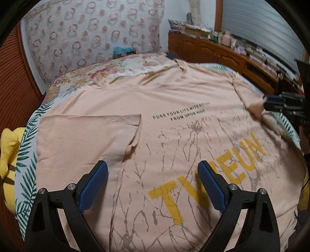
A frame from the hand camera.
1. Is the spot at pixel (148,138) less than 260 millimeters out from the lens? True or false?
true
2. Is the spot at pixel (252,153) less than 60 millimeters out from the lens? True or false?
false
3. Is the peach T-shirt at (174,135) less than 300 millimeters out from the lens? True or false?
true
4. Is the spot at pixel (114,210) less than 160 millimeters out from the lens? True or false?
true
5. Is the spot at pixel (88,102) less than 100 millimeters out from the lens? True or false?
false
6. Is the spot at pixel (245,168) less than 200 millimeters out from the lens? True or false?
true
